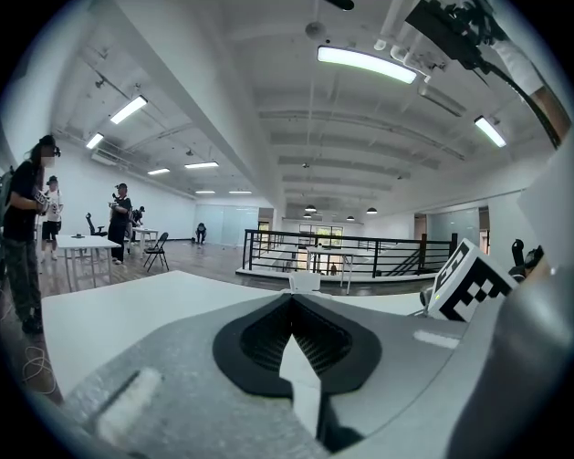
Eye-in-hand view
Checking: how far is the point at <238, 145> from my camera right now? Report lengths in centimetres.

172.0 centimetres

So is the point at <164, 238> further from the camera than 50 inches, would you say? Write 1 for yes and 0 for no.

1

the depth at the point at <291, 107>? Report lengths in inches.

73.2 inches

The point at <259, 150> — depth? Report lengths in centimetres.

250.9 centimetres

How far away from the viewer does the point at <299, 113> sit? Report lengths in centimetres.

199.4 centimetres

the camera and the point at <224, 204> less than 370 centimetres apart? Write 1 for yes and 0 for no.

0

